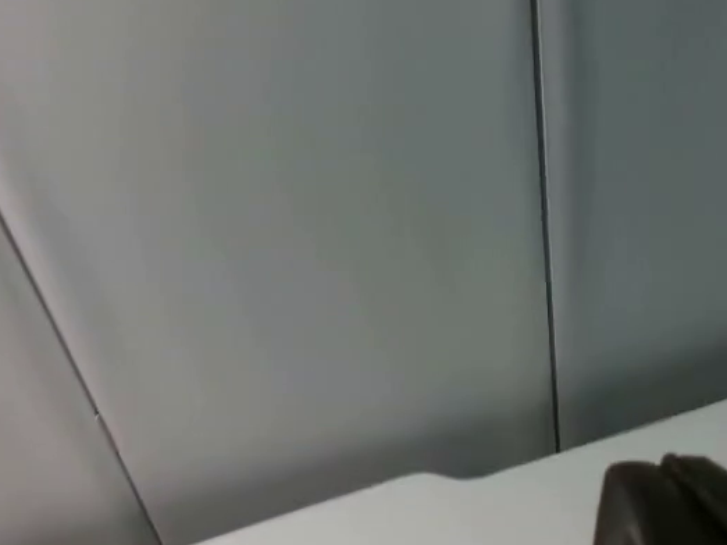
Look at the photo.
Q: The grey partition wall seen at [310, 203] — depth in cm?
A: 65.5
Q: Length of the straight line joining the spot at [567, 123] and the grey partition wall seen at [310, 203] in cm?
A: 21.1
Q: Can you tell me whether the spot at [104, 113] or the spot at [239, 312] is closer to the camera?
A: spot at [104, 113]
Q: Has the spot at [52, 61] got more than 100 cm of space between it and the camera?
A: no
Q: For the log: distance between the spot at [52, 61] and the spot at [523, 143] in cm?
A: 35.1
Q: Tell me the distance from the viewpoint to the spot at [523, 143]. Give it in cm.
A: 67.4
